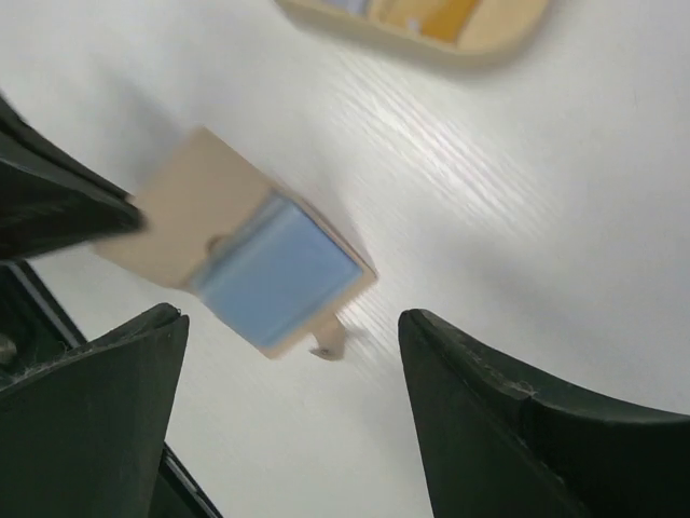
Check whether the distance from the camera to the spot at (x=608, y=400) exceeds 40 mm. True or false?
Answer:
true
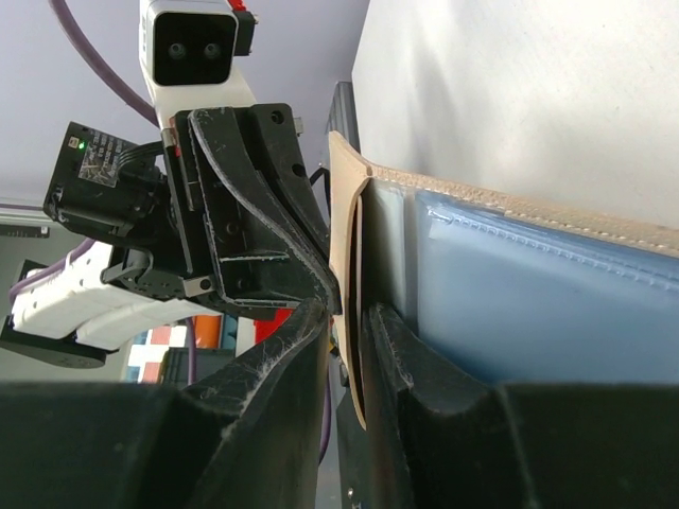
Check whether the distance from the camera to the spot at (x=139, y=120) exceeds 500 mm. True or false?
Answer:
true
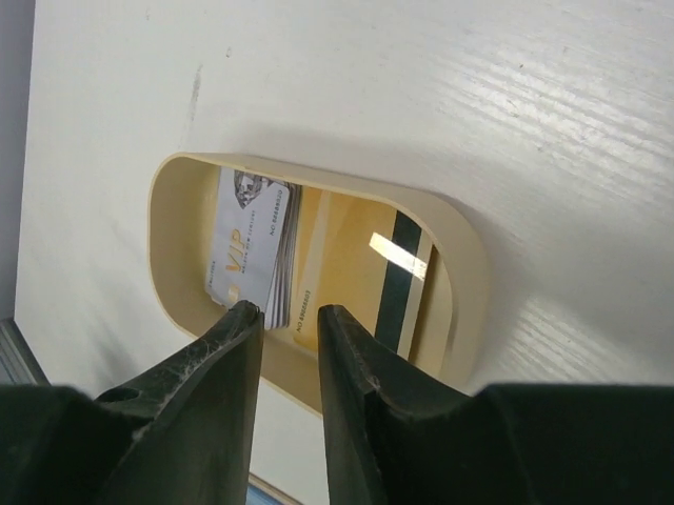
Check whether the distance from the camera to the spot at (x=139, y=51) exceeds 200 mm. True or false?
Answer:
true
